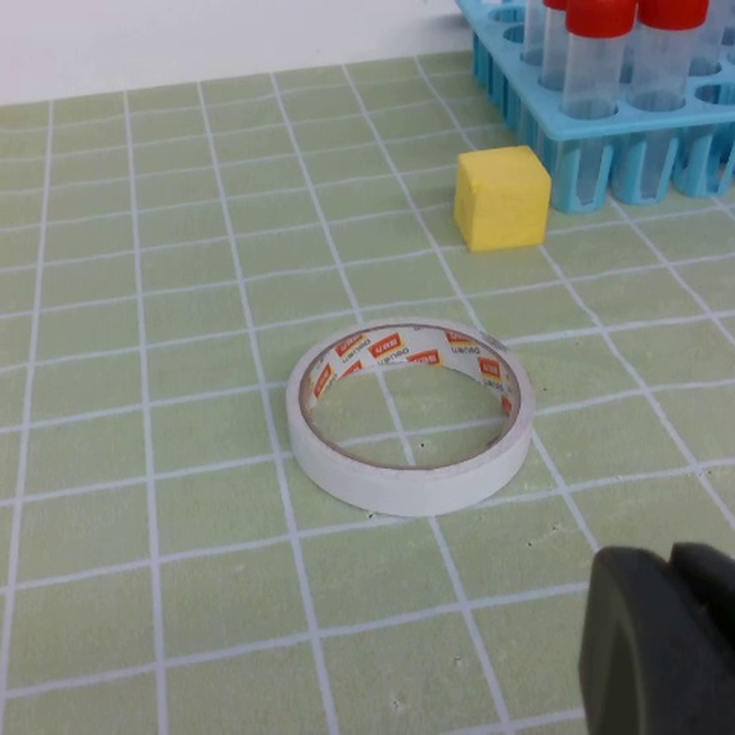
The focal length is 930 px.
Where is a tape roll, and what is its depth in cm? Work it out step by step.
Location: (385, 489)
Opposite edges: (288, 417), (532, 417)
Apparent size = 532 - 288 = 244 px
True size: about 9.1 cm
Distance from the camera = focal length * true size / apparent size = 930 * 9.1 / 244 = 34.7 cm
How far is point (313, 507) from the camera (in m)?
0.343
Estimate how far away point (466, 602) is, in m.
0.306
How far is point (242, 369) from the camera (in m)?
0.408
